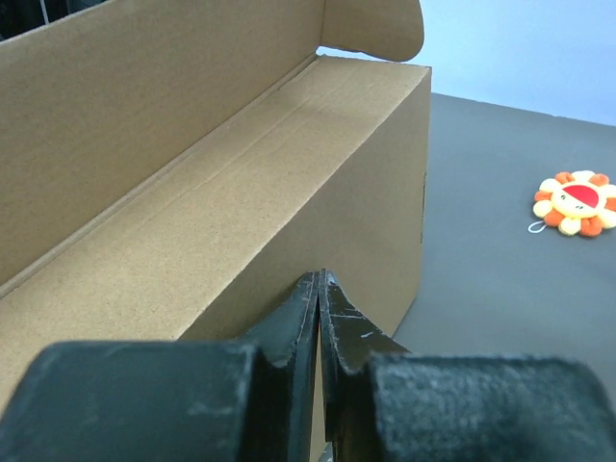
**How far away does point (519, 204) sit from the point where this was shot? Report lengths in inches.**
14.2 in

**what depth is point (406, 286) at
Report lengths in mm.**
273 mm

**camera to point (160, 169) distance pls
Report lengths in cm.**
14.5 cm

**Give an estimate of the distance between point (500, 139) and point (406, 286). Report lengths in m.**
0.274 m

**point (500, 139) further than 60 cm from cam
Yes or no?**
No

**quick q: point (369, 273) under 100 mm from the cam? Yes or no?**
No

